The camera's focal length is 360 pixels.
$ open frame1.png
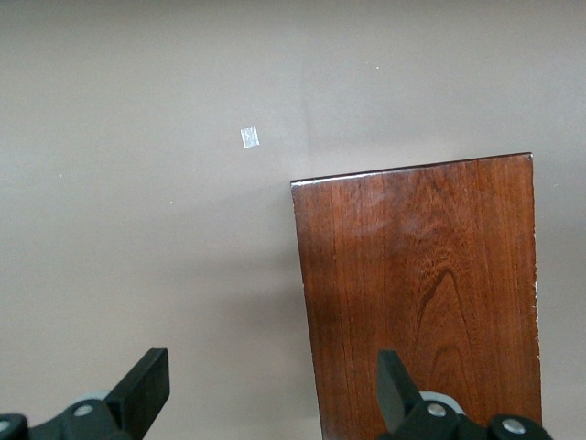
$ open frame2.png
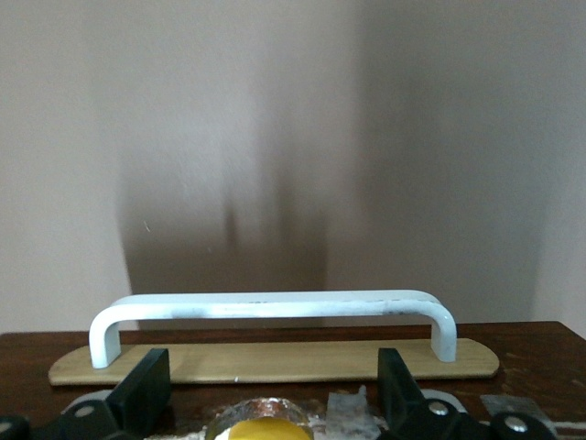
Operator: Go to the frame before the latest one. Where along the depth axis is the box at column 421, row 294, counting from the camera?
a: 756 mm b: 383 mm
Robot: b
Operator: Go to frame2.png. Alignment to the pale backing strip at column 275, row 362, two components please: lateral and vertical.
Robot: right: 0 mm; down: 5 mm
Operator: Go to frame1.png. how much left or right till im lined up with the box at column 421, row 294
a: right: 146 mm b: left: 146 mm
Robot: a
